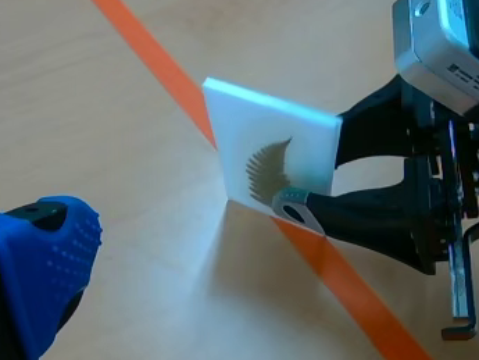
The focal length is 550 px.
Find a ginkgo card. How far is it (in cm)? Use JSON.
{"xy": [275, 143], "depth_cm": 26.3}
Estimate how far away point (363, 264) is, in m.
0.318
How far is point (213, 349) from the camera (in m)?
0.282
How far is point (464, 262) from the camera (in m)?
0.221
